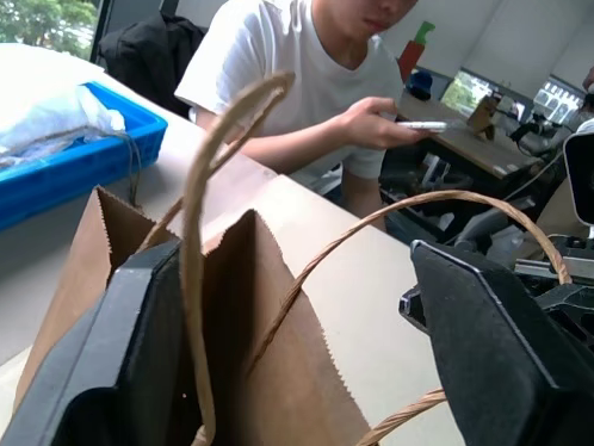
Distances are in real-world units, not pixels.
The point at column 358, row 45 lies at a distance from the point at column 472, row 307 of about 84.4 centimeters.
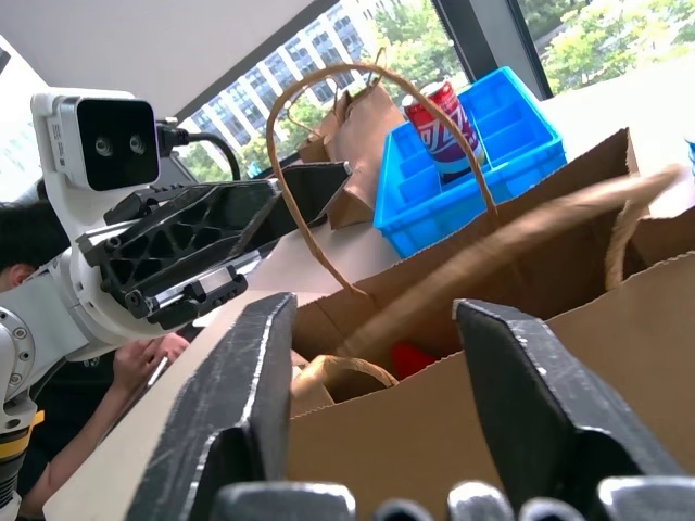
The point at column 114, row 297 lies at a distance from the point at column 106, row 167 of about 5.8 centimeters.
